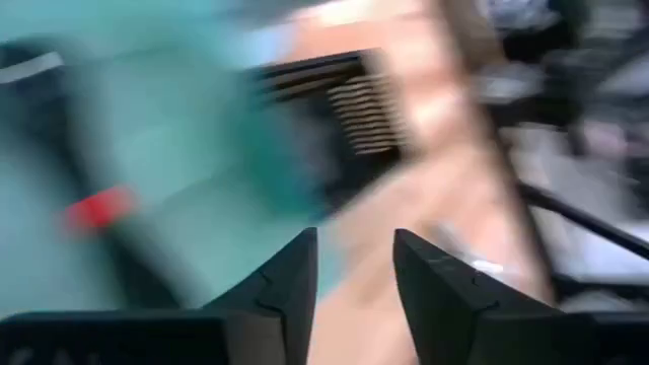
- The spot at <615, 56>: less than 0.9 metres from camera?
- yes
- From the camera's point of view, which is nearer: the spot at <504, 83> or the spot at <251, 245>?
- the spot at <251, 245>
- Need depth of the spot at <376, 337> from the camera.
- about 0.318 metres
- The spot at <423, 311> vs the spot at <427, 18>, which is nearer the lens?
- the spot at <423, 311>
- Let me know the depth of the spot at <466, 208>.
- about 0.485 metres
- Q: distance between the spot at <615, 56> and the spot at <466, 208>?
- about 0.322 metres
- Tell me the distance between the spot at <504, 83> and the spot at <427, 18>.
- about 0.214 metres
